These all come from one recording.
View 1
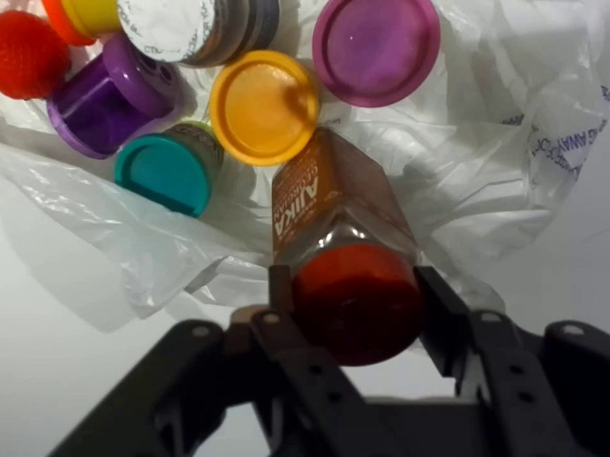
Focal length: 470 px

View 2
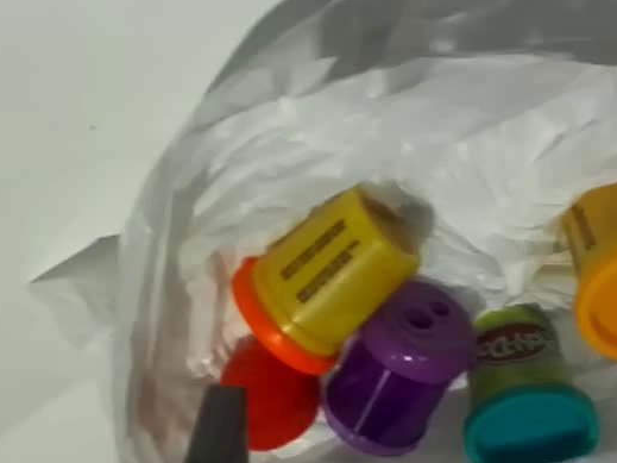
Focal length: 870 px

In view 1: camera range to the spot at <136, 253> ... 24.1 centimeters
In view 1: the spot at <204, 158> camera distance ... 23.7 centimeters
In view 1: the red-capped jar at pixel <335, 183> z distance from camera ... 18.0 centimeters
